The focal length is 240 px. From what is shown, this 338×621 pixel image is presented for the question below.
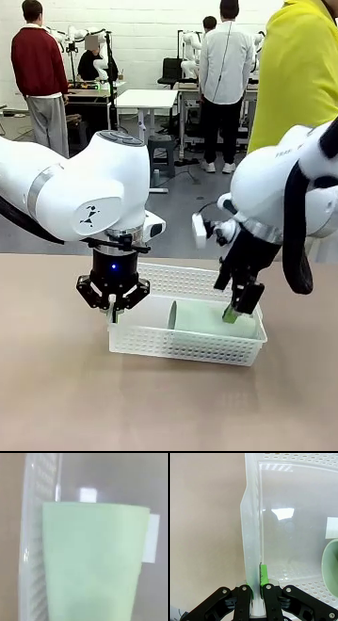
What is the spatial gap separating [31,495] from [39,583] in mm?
70

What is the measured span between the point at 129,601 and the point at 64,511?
0.081 metres

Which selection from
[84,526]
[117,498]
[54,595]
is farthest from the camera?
[117,498]

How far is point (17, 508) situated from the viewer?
268 mm

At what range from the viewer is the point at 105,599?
164 millimetres

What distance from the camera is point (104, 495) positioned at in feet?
0.874

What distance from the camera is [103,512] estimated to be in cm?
15.0

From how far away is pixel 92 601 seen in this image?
6.50 inches

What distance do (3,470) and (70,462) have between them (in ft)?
0.262

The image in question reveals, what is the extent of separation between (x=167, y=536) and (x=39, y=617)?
16.1cm

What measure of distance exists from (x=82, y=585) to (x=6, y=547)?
0.441 feet

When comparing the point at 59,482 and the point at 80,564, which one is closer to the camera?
the point at 80,564

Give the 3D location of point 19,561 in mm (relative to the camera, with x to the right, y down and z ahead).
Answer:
(-71, 26, 262)

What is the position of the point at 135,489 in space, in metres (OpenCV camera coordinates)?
(0.057, -0.054, 0.266)

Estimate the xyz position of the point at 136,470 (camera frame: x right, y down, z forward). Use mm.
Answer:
(59, -76, 268)

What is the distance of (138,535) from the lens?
162 mm

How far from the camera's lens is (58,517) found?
6.29 inches

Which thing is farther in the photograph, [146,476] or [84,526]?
[146,476]

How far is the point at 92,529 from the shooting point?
154mm

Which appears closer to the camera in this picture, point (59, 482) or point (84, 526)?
point (84, 526)

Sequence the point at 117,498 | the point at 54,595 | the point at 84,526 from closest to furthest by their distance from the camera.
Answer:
1. the point at 84,526
2. the point at 54,595
3. the point at 117,498

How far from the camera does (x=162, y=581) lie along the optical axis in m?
0.257

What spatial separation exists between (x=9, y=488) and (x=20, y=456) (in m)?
0.040
